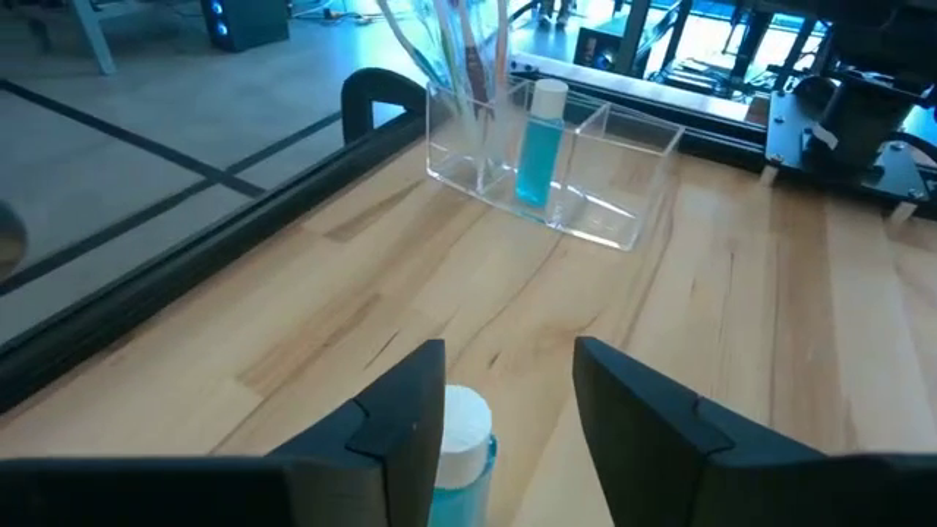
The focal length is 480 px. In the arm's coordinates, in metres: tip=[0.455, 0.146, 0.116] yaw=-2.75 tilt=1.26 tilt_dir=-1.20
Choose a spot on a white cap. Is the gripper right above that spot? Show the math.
White cap: pixel (467, 425)
Going straight down, the gripper lands at: (500, 435)
Gap right in the picture ≈ -0.009 m
Gap up in the picture ≈ 0.003 m
Picture right, in the arm's axes = (cos(yaw), sin(yaw)) = (cos(-2.75), sin(-2.75)) = (-0.924, -0.382)
Picture up, in the arm's axes = (-sin(yaw), cos(yaw)) = (0.382, -0.924)
Move = gap right × picture right + gap up × picture up = -0.009 × (-0.924, -0.382) + 0.003 × (0.382, -0.924) = (0.009, 0.001) m
Goal = tip + move = (0.455, 0.146) + (0.009, 0.001) = (0.464, 0.147) m
Distance to move = √(0.009² + 0.001²) = 0.009 m
Lined up (within 0.02 m)? 0.009 < 0.02, so yes
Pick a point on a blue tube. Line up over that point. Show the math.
Blue tube: pixel (538, 147)
Going straight down, the gripper lands at: (500, 435)
Gap right in the picture ≈ 0.042 m
Gap up in the picture ≈ 0.251 m
Picture right, in the arm's axes = (cos(yaw), sin(yaw)) = (cos(-2.75), sin(-2.75)) = (-0.924, -0.382)
Picture up, in the arm's axes = (-sin(yaw), cos(yaw)) = (0.382, -0.924)
Move = gap right × picture right + gap up × picture up = 0.042 × (-0.924, -0.382) + 0.251 × (0.382, -0.924) = (0.057, -0.248) m
Goal = tip + move = (0.455, 0.146) + (0.057, -0.248) = (0.512, -0.102) m
Distance to move = √(0.057² + (-0.248)²) = 0.254 m
Lined up already (within 0.02 m)? 0.254 ≥ 0.02, so no
